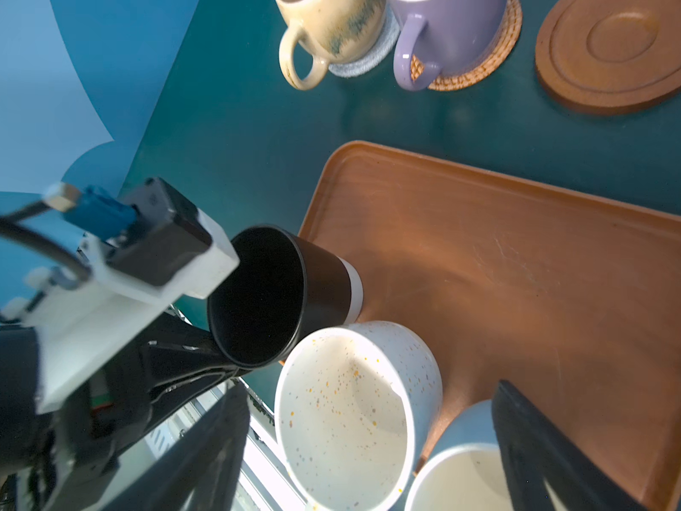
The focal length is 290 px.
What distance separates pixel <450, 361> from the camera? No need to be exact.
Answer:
22 cm from the camera.
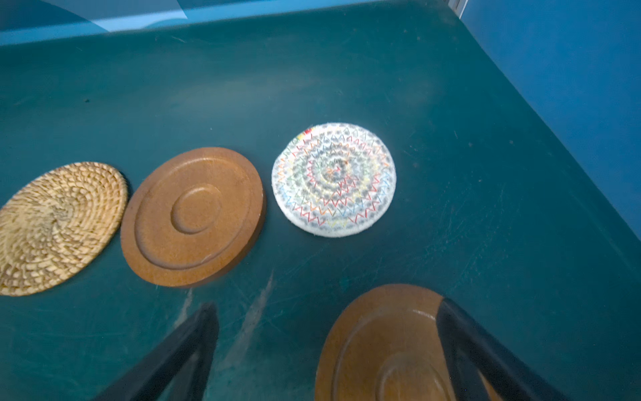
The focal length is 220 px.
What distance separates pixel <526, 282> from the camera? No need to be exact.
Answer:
16 cm from the camera.
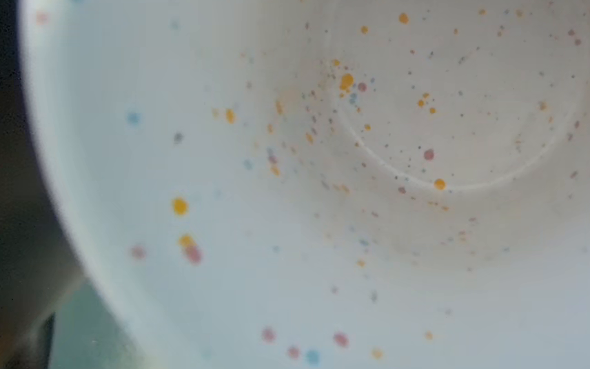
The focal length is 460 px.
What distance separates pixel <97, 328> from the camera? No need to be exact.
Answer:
20 cm from the camera.
